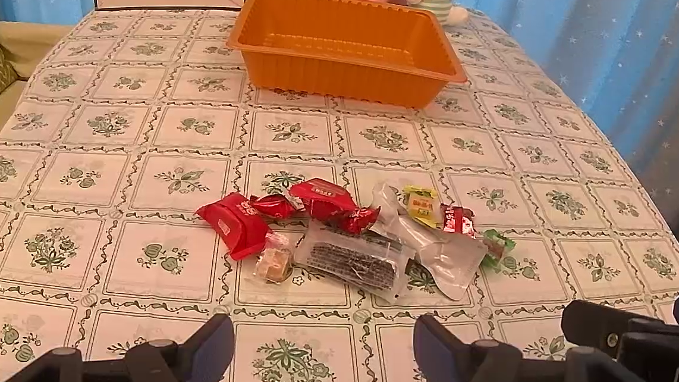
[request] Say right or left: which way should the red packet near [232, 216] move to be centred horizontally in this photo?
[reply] right
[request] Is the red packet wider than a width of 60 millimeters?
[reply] no
